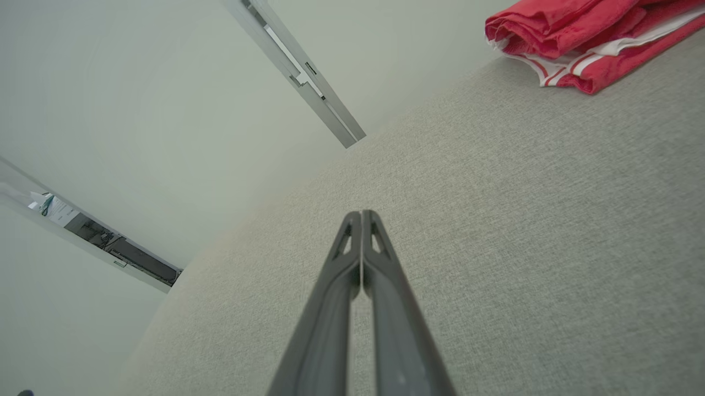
Which is more close to camera, point (457, 273) or point (377, 85)?
point (457, 273)
How far away from the viewer does point (468, 43) sit, in centimeters? Just the number.
65
Going by depth from the camera, is point (623, 293) the nearer one relative to point (279, 321)? Reply YES or NO.
YES
